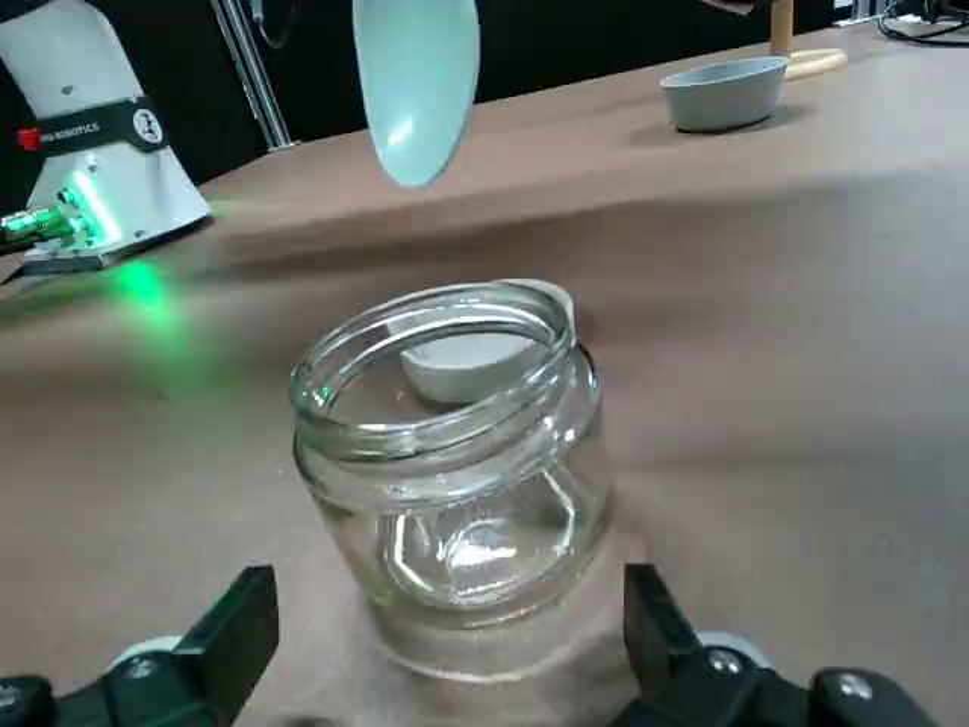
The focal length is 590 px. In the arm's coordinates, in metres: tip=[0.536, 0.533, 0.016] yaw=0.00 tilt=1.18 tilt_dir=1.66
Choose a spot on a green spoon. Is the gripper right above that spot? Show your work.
Green spoon: pixel (415, 84)
Going straight down, the gripper lands at: (464, 600)
Offset right in the image ≈ -0.015 m
Offset up in the image ≈ 0.293 m
Image right, in the arm's axes = (cos(yaw), sin(yaw)) = (cos(0.00), sin(0.00)) = (1.000, 0.000)
Image up, in the arm's axes = (-sin(yaw), cos(yaw)) = (0.000, 1.000)
Move = offset right × image right + offset up × image up = -0.015 × (1.000, 0.000) + 0.293 × (0.000, 1.000) = (-0.015, 0.293) m
Target = tip + move = (0.536, 0.533) + (-0.015, 0.293) = (0.521, 0.826) m
Length of the move = √((-0.015)² + 0.293²) = 0.293 m
Lined up (within 0.02 m)? 0.293 ≥ 0.02, so no
